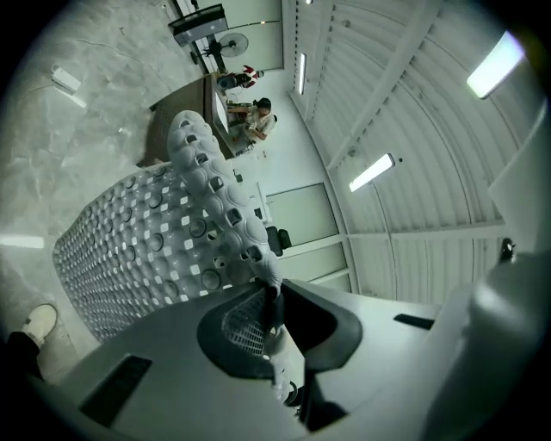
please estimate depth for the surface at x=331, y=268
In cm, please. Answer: approx. 321.9 cm
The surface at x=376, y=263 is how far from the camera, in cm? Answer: approx. 229.9 cm
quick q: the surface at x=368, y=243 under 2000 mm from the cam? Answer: no
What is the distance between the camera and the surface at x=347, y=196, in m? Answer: approx. 2.967 m
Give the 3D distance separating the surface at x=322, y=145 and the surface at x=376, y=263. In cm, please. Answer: approx. 336.3 cm
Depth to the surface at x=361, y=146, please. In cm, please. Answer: approx. 196.5 cm
